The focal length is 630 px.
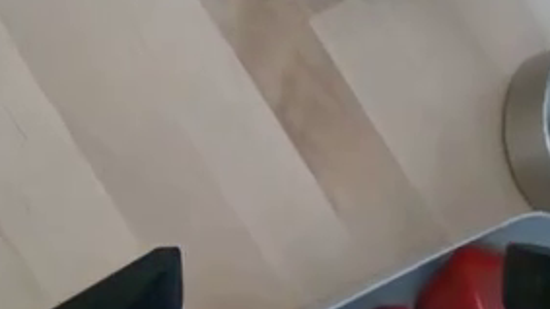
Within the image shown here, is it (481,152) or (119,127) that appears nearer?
(119,127)

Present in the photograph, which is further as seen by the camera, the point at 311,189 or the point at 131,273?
the point at 311,189

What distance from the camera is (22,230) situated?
0.283 meters

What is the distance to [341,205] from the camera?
333mm

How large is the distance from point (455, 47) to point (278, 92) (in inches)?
4.70

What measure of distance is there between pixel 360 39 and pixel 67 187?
179mm

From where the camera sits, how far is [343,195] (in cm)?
33.4

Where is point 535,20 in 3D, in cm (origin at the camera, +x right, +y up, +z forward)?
(16.8, 8.6, 40.4)

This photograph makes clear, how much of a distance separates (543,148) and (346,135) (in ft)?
0.360

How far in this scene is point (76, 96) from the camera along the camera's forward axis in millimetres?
305

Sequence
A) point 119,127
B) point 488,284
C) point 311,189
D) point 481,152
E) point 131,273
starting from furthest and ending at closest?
1. point 481,152
2. point 311,189
3. point 119,127
4. point 488,284
5. point 131,273

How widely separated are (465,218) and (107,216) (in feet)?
0.638

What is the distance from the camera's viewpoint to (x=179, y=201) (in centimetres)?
30.7

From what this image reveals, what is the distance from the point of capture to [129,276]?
3.62 inches

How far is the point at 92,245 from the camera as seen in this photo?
29.0cm

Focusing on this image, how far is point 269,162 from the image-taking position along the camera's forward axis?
0.326 metres

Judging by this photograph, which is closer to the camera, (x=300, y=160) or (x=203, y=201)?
(x=203, y=201)

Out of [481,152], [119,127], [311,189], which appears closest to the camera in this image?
[119,127]

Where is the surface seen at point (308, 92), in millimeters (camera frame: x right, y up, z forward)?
(18, 33, 343)

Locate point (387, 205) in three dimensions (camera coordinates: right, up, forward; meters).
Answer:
(0.061, -0.028, 0.341)

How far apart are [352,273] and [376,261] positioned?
0.015 meters

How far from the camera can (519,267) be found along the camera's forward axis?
3.91 inches
